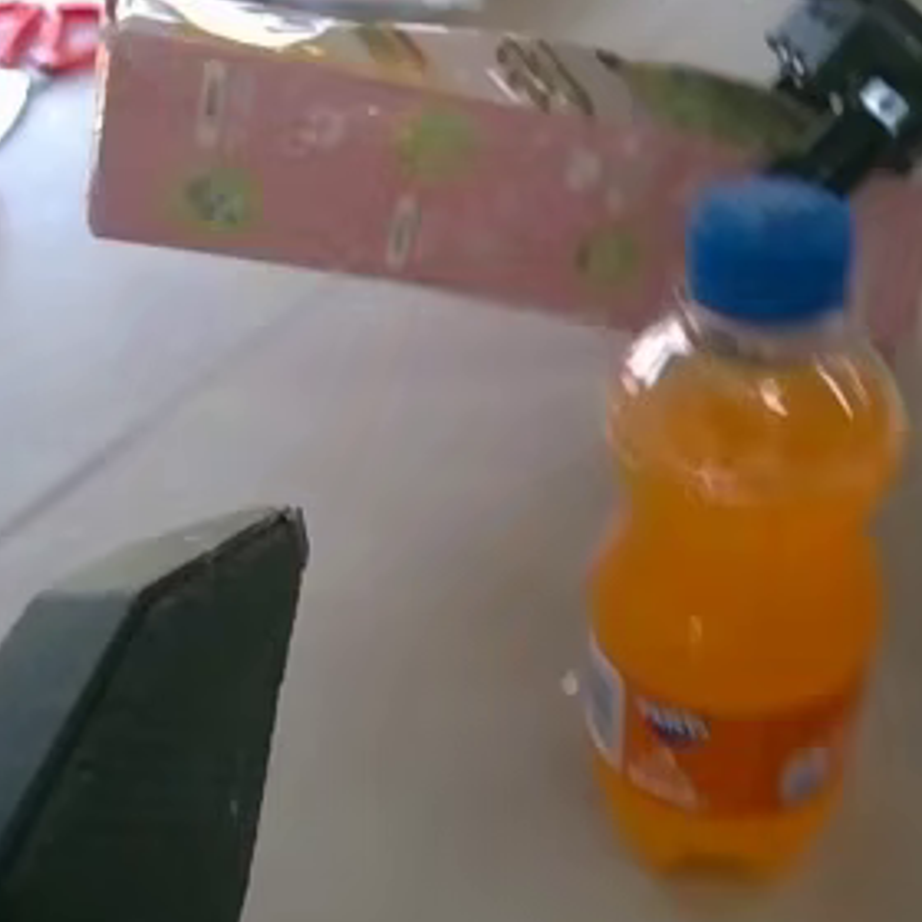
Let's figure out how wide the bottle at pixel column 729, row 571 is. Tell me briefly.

Edge to edge, the bottle at pixel column 729, row 571 spans 48 mm.

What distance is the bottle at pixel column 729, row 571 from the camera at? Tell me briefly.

The bottle at pixel column 729, row 571 appears at a camera distance of 224 mm.

